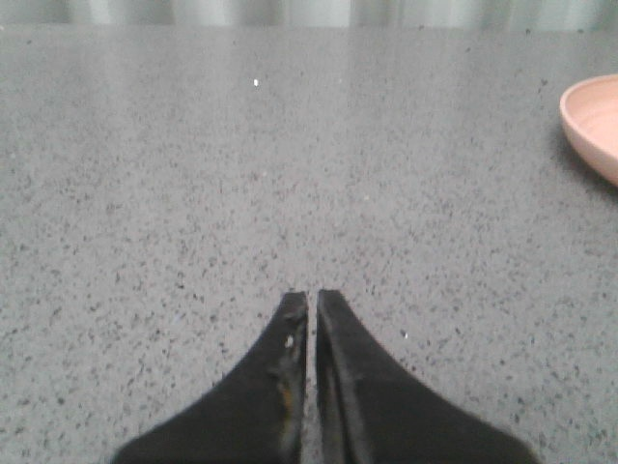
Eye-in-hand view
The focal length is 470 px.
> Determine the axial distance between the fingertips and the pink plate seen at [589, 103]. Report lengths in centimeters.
around 23.9cm
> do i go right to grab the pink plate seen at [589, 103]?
yes
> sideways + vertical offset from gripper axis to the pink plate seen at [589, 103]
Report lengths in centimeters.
right: 19.8cm and up: 2.5cm
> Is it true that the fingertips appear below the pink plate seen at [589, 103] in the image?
yes
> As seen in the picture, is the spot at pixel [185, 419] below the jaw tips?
yes
